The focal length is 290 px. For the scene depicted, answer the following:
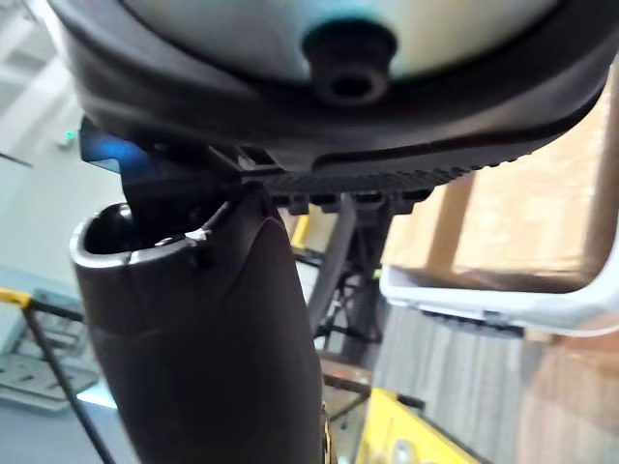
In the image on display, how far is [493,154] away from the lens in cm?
6.5

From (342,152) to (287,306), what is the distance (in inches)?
1.55

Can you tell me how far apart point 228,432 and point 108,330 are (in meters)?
0.033

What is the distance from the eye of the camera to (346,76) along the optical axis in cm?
4.7

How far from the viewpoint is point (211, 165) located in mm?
61

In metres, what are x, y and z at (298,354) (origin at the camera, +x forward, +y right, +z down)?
(0.075, -0.004, 0.030)

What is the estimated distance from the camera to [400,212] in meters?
0.105

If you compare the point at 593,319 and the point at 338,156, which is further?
the point at 593,319

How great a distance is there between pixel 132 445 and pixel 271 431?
29mm

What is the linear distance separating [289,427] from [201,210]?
0.057m

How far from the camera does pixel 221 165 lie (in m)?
0.064

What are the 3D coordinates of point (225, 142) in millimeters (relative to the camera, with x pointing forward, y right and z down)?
(57, -17, -18)

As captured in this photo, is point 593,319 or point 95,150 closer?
point 95,150

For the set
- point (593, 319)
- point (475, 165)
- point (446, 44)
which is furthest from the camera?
point (593, 319)

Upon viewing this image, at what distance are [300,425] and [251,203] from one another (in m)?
0.058

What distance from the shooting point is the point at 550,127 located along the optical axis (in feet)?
0.199

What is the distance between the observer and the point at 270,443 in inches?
2.73

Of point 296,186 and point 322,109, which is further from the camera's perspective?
point 296,186

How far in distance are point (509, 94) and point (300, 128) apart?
3.7 centimetres

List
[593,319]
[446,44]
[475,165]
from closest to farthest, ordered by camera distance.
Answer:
[446,44] → [475,165] → [593,319]

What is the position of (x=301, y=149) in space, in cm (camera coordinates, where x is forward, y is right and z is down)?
(5.8, -0.3, -1.7)

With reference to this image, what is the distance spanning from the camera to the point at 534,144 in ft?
0.209

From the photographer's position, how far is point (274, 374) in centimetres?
6.7
